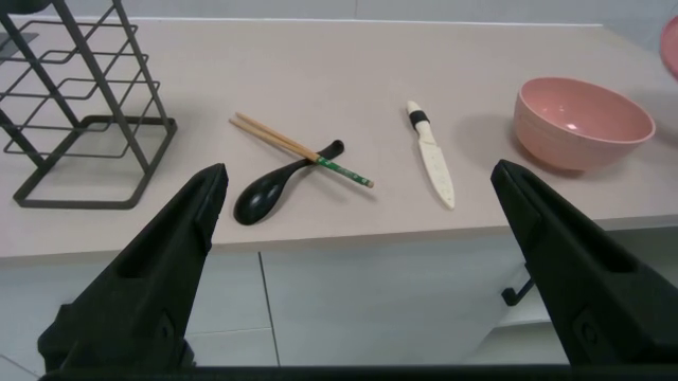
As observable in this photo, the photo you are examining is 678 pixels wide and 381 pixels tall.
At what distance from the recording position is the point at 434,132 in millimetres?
482

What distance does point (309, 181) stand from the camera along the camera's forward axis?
15.56 inches

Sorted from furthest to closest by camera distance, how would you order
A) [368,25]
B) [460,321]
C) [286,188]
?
[368,25], [460,321], [286,188]

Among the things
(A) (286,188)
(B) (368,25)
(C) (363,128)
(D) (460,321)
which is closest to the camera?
(A) (286,188)

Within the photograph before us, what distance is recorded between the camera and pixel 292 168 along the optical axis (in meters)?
0.373

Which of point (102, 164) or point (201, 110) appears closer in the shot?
point (102, 164)

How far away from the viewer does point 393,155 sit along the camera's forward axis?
43.9cm

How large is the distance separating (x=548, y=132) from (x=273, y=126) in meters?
0.335

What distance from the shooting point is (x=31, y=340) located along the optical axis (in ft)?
1.484

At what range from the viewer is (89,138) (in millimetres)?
429

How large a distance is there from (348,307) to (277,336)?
5.10 inches

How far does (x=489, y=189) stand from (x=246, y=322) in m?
0.365

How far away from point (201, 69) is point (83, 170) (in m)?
0.273

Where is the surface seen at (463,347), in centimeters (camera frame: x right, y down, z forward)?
(25.6, 30.6, 69.3)

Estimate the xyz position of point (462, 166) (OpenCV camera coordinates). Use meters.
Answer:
(0.157, -0.036, 0.431)

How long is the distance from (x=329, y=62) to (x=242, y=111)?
218mm

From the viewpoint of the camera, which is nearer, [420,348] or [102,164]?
[102,164]

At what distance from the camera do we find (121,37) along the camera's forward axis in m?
0.655

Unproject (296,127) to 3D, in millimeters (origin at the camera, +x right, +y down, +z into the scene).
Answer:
(-54, -92, 471)

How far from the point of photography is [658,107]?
0.581 meters

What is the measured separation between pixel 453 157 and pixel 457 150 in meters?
0.016

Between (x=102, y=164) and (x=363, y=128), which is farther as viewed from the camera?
(x=363, y=128)

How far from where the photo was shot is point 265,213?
1.139 ft
